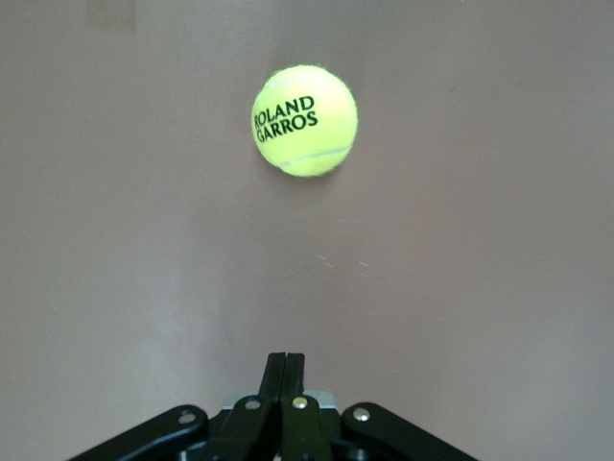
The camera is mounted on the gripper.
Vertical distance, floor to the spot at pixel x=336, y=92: 2.2 inches
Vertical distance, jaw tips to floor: 5.6 inches
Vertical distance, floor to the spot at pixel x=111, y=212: 0.0 inches
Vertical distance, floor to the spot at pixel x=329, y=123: 2.5 inches
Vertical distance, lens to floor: 11.1 inches
